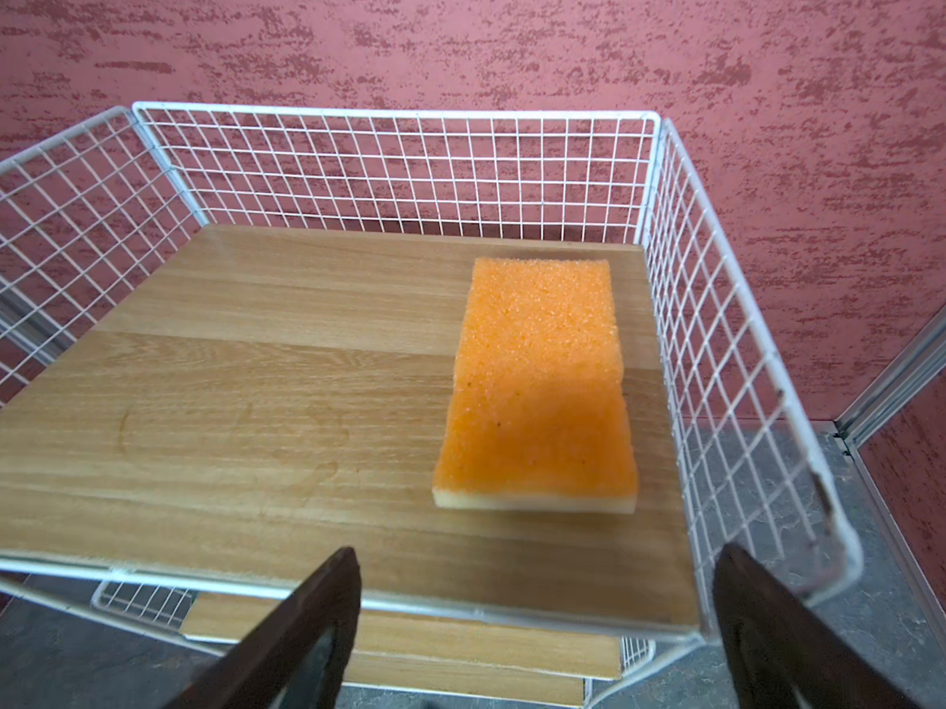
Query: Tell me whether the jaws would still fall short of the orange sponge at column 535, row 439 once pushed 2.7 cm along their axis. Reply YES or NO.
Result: YES
